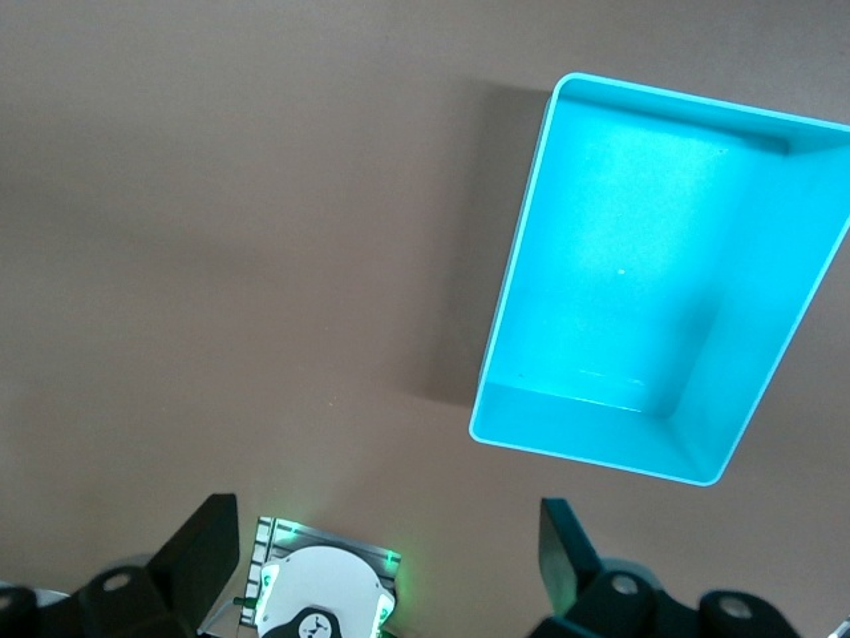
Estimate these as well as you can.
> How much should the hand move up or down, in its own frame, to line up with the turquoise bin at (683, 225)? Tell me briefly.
Shift 11.3 cm up.
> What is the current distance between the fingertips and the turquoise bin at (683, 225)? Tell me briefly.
Approximately 44.3 cm.
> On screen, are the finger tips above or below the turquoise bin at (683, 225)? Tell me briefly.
The finger tips appear below the turquoise bin at (683, 225) in the 2D image.
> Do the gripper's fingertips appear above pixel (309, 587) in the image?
Yes.
